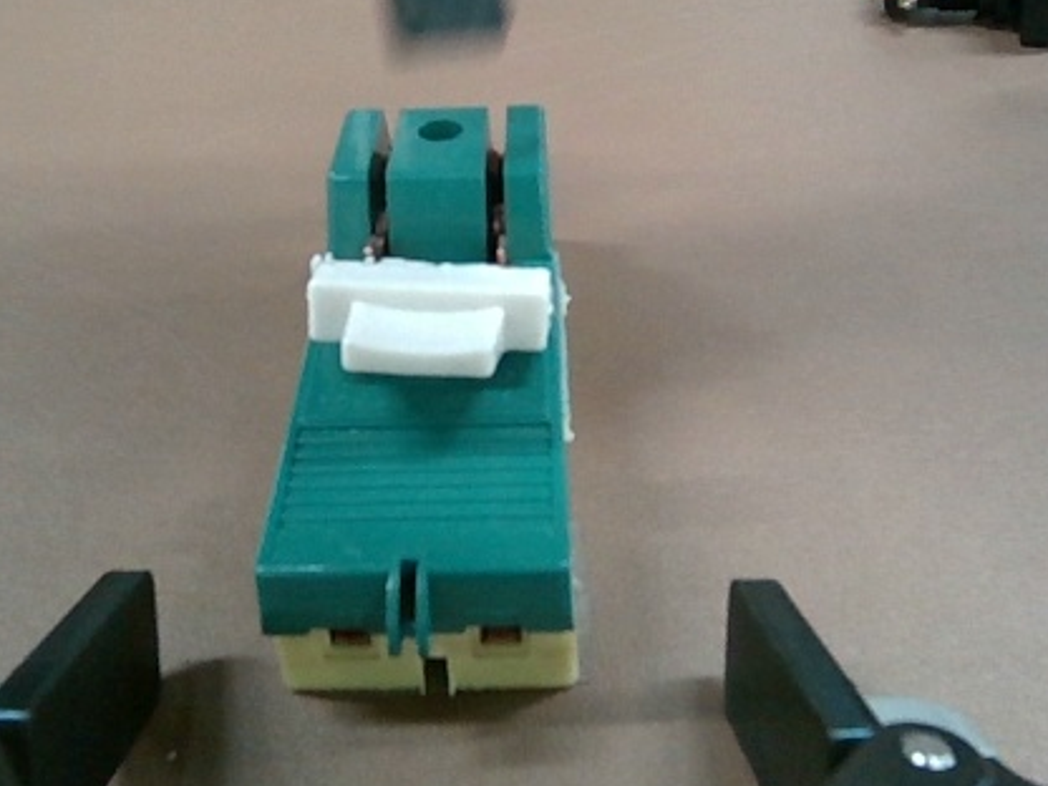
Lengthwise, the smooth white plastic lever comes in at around 0.04 m.
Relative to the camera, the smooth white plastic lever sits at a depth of 0.16 m.
